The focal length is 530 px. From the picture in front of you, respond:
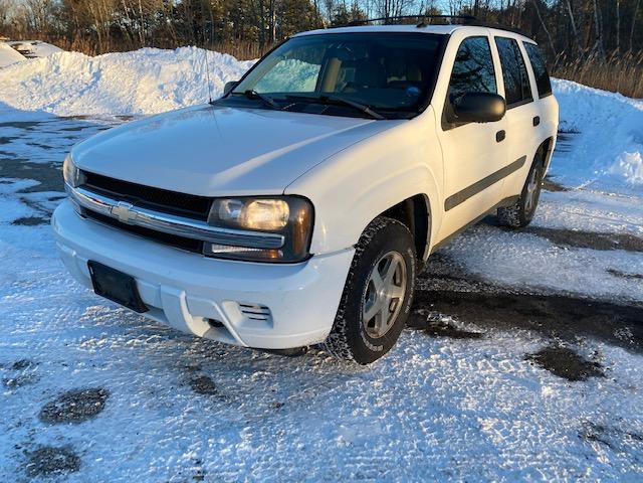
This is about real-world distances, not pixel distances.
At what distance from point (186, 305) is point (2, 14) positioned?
39.9 metres

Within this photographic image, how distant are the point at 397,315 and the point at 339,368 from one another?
0.44m

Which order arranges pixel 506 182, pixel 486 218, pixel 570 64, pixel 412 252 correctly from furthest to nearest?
pixel 570 64 → pixel 486 218 → pixel 506 182 → pixel 412 252

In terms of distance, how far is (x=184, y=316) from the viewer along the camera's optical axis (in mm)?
2338

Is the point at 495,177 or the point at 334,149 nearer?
the point at 334,149

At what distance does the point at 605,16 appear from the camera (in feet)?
106

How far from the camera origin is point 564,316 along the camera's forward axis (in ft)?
11.4

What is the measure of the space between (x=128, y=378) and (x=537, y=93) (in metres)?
4.10

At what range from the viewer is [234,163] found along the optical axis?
2.37 meters

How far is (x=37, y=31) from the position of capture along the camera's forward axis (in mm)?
31500

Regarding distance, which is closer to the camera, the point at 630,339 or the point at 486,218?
the point at 630,339

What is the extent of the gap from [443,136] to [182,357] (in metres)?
1.94

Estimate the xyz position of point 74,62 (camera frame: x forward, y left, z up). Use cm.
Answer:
(1469, 683, 493)

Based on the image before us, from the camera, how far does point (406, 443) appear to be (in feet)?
7.50

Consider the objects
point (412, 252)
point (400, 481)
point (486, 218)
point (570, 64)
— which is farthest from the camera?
point (570, 64)

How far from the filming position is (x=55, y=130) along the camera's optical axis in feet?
32.8

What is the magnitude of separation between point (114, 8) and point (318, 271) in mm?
30299

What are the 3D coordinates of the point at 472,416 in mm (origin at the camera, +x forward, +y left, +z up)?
(2463, -702, -809)

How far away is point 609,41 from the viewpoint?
3344cm

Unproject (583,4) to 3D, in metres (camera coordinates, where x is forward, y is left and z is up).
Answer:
(27.12, -13.38, 12.09)

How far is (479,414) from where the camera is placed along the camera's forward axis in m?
2.48

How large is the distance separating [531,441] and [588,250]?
2.89m

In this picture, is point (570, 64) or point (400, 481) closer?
point (400, 481)
